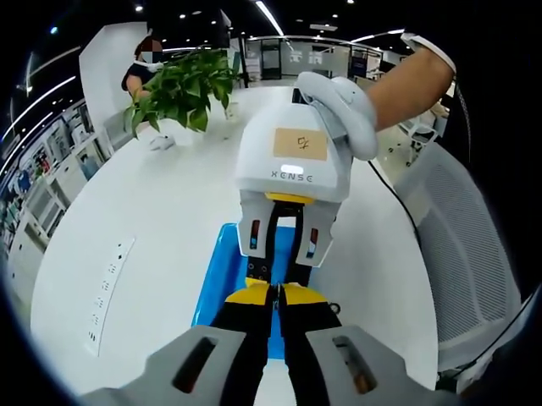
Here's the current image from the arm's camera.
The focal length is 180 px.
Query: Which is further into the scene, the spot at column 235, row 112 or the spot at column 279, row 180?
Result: spot at column 235, row 112
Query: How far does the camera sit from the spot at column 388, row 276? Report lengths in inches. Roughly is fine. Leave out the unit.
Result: 9
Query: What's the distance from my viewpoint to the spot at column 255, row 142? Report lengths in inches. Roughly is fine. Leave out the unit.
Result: 3
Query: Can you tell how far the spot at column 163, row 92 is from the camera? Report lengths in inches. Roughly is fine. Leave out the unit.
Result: 14
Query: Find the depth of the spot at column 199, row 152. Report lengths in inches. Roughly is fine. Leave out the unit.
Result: 20
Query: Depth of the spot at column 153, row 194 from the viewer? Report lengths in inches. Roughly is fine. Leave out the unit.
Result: 15
